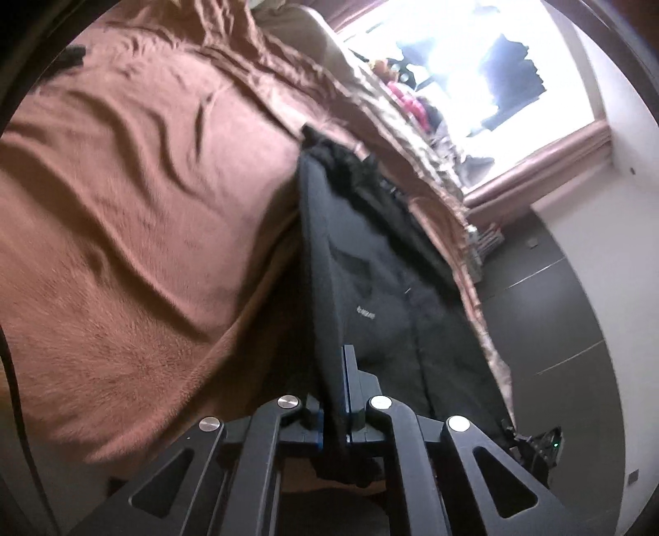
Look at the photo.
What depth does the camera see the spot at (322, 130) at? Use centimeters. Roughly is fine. 55 cm
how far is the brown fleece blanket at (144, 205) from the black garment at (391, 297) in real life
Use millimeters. 304 mm
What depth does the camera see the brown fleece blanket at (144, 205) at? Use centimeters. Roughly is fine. 15 cm
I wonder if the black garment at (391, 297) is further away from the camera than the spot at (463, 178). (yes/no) No
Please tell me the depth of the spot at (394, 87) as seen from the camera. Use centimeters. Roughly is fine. 134 cm
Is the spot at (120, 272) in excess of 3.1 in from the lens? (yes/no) Yes
